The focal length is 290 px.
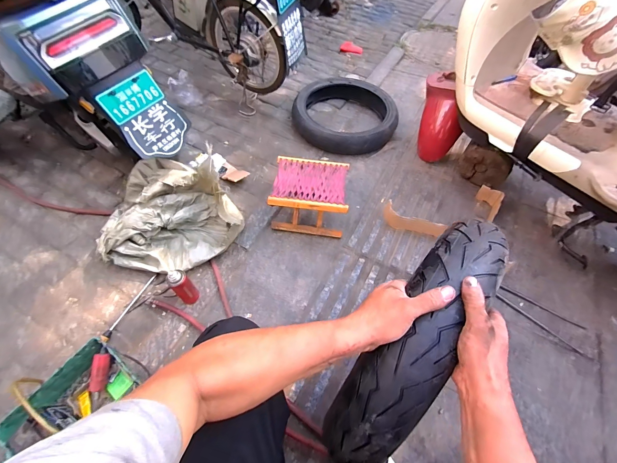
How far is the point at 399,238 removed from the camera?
1.190 meters

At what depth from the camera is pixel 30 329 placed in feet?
3.148

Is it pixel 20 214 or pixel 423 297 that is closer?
pixel 423 297

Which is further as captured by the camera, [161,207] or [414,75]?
[414,75]

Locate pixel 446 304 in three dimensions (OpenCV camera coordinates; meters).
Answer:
(0.187, 0.099, 0.386)

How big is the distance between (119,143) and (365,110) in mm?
1316

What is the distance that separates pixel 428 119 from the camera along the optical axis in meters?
1.369

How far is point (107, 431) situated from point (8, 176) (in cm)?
157.1

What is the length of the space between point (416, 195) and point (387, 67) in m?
1.248

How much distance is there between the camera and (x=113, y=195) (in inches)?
49.61

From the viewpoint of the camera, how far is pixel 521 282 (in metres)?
1.098

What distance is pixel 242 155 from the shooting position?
4.756 feet

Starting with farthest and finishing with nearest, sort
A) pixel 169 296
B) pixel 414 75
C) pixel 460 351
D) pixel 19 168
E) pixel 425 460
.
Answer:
pixel 414 75 → pixel 19 168 → pixel 169 296 → pixel 425 460 → pixel 460 351

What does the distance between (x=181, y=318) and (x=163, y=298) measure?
0.107 meters

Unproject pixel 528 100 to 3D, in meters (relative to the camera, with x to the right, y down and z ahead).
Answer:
(0.834, -0.497, 1.085)

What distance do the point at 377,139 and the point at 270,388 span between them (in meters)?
1.317

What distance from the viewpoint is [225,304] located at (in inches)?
39.50

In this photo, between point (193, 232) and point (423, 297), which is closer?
point (423, 297)

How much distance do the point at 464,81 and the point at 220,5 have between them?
3.654 feet

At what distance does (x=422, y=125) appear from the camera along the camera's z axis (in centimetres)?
139.4

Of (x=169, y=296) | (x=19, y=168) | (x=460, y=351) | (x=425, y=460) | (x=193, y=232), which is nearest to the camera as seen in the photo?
(x=460, y=351)

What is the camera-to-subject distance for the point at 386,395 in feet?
1.282

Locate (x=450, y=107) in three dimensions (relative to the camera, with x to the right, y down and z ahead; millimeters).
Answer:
(645, -562, 1298)
